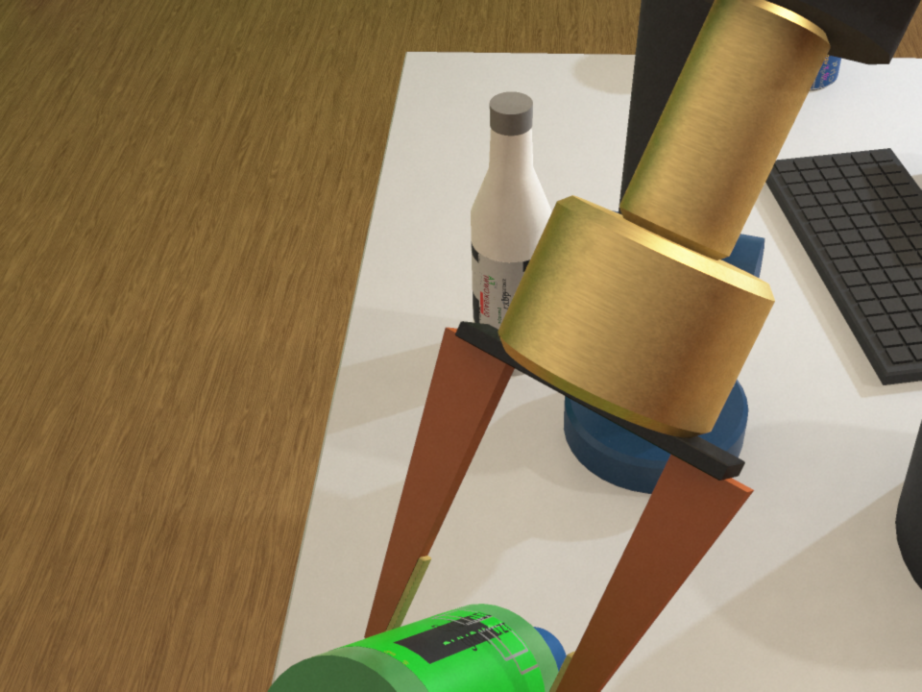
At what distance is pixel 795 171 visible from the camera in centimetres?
115.7

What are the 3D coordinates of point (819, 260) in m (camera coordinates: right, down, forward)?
(0.309, -0.073, 1.060)

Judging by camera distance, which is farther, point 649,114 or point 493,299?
point 493,299

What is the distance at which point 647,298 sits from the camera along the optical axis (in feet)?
1.244

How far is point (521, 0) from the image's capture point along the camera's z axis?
3.496 m

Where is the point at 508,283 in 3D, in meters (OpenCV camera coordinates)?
(0.035, -0.047, 0.917)

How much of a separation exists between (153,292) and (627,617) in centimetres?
226.9

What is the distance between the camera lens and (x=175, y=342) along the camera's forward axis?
2.446 metres

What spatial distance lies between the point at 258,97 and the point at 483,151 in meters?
2.036

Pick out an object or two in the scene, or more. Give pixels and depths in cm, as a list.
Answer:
- keyboard (862,247): 106.5 cm

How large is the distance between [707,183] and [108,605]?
1.775 meters

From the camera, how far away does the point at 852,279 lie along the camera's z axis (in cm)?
103.4

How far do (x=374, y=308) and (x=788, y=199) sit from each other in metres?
0.394

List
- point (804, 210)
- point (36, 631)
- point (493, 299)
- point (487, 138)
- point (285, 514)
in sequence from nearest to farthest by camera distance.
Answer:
point (493, 299) → point (804, 210) → point (487, 138) → point (36, 631) → point (285, 514)

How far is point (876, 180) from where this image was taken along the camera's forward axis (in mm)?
1140

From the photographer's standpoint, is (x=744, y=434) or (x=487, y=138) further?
(x=487, y=138)

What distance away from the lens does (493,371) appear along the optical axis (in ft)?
1.440

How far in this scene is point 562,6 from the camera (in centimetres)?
346.4
